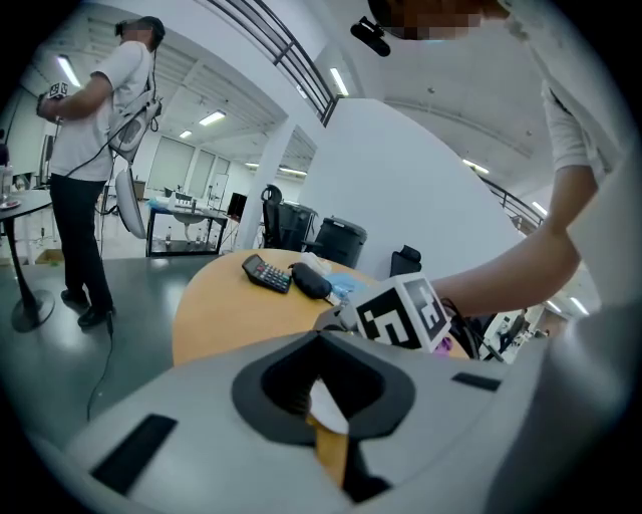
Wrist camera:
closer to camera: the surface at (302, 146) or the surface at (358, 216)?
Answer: the surface at (358, 216)
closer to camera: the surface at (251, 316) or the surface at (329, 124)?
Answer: the surface at (251, 316)
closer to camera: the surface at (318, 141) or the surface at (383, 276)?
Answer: the surface at (383, 276)
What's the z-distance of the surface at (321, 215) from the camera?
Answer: about 2.57 meters
